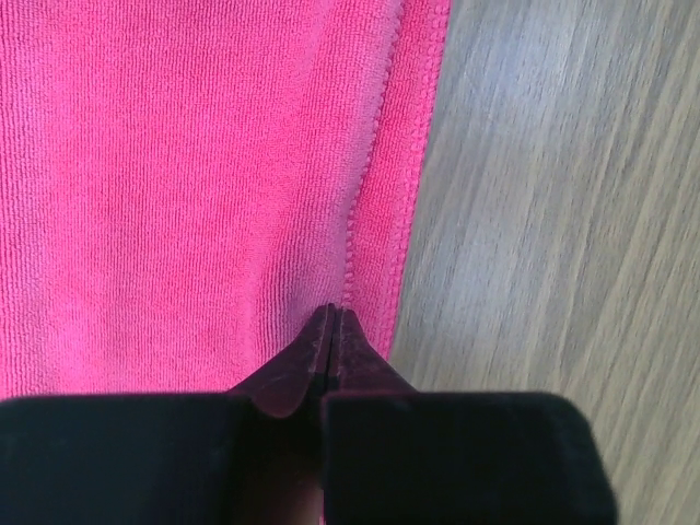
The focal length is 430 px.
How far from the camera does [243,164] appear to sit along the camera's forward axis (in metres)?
0.141

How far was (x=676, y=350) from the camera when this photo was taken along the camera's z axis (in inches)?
6.19

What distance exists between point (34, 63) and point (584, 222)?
0.186 metres

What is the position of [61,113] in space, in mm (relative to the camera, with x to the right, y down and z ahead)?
(-94, -50, 137)

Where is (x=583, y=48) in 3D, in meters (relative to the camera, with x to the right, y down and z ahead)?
(0.073, -0.070, 0.135)

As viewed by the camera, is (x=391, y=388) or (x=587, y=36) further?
(x=587, y=36)

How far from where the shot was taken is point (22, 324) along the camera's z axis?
0.145 m

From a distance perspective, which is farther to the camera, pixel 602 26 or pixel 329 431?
pixel 602 26

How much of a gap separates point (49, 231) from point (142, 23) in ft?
0.245

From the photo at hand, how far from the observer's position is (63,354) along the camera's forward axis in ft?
0.497

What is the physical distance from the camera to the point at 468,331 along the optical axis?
15.7 cm

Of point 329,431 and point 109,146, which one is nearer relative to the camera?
point 329,431

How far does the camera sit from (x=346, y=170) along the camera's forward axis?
137 mm

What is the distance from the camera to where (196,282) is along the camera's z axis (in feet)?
0.490

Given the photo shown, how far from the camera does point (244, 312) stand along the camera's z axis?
0.149 meters

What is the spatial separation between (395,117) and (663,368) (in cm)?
13.6

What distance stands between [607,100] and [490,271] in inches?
2.64
